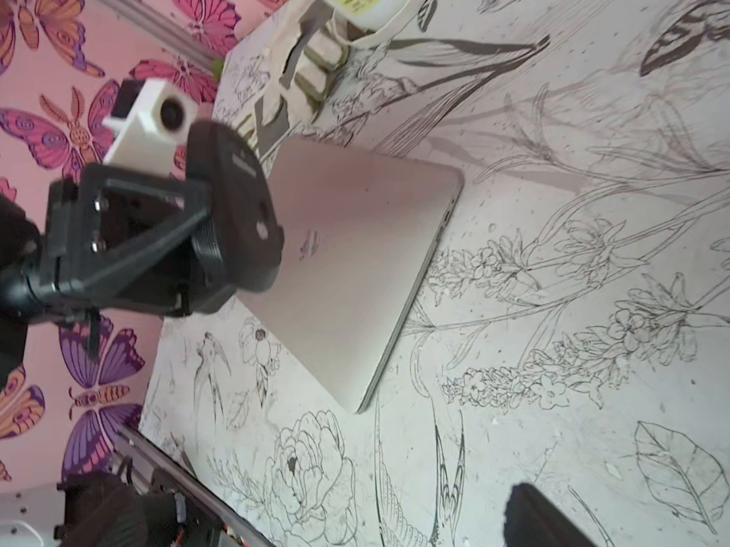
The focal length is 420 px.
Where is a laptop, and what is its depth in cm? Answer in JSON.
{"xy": [364, 207], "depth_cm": 42.0}
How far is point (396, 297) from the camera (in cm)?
36.6
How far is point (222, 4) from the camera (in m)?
0.792
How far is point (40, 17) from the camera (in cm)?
74.5
